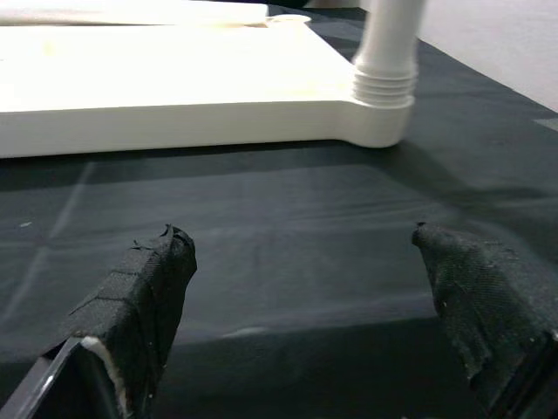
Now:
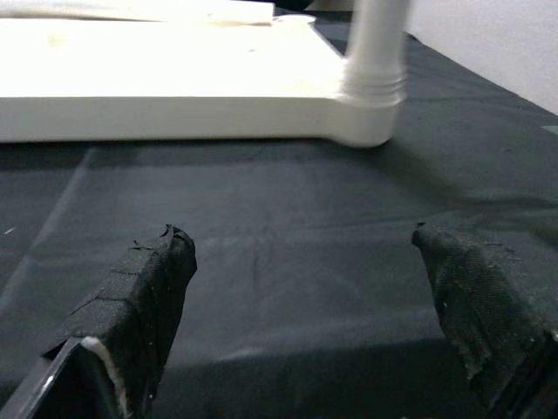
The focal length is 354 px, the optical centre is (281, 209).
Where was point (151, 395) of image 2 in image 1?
on the gripper
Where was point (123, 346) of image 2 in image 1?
on the gripper
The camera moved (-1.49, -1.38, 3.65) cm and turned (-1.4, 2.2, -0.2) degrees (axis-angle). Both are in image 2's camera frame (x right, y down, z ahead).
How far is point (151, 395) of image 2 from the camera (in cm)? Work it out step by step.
Same point in image 1: it moves with the camera, so can't triangulate
Depth by eye ≈ 7.5 cm
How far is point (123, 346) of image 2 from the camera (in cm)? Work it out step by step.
Same point in image 1: it moves with the camera, so can't triangulate
Depth by eye ≈ 6.4 cm
